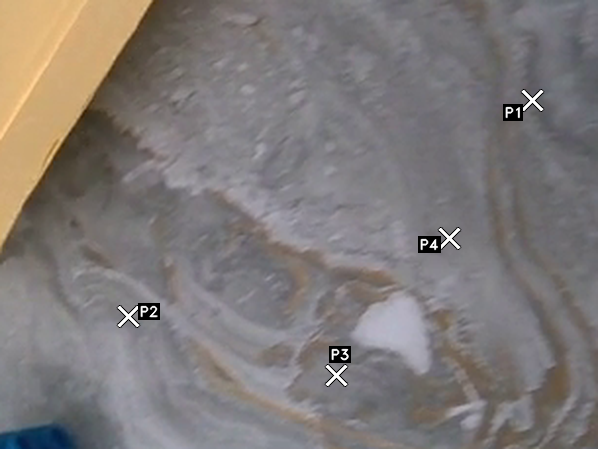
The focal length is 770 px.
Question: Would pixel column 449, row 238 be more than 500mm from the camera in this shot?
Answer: No.

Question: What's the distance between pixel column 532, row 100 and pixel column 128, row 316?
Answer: Roughly 131mm in a straight line.

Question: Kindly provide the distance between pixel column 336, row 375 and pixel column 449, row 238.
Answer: That's roughly 48mm.

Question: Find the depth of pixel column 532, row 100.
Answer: That's 204mm.

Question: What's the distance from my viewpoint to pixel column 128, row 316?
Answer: Looks like 230mm.

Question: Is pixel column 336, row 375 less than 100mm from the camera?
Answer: No.

